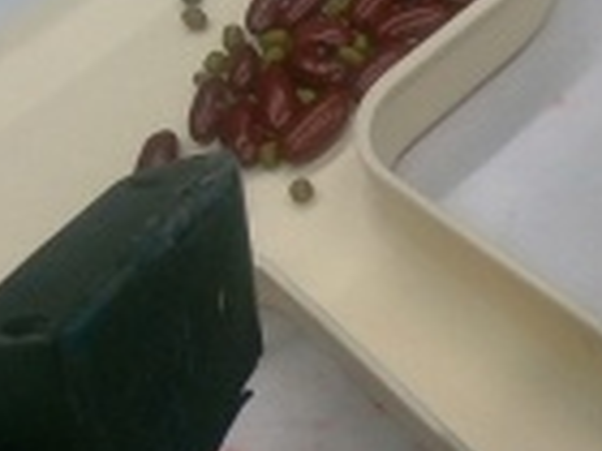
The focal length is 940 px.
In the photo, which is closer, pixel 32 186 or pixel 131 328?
pixel 131 328

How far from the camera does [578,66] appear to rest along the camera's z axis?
6.87 inches

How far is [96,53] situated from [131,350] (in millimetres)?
147

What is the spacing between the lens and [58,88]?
8.54 inches

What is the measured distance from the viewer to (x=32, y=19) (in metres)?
0.232

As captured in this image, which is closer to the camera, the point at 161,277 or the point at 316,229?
the point at 161,277

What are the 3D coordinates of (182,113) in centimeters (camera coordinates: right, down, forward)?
(-2.2, -2.2, 20.1)

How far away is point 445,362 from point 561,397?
0.020 metres

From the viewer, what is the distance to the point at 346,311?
16.1 centimetres

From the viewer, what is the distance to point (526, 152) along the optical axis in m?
0.167

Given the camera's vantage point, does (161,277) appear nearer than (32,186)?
Yes

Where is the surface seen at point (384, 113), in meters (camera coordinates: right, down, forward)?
(0.016, -0.020, 0.173)

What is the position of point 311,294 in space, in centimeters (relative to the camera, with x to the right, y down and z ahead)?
(0.2, 1.2, 16.5)

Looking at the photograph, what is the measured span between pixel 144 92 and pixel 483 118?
0.073 meters

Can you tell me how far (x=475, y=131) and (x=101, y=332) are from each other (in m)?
0.109

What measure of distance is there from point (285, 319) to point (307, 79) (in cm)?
5.1

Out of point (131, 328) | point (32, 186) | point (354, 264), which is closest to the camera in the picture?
point (131, 328)

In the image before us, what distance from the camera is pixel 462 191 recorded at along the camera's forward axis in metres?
0.167

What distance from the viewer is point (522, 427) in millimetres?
139

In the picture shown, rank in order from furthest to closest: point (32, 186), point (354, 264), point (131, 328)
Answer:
point (32, 186) → point (354, 264) → point (131, 328)

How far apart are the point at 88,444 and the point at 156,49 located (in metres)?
0.149

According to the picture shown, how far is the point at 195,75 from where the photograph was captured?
0.669ft

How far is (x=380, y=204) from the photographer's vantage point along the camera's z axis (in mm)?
171
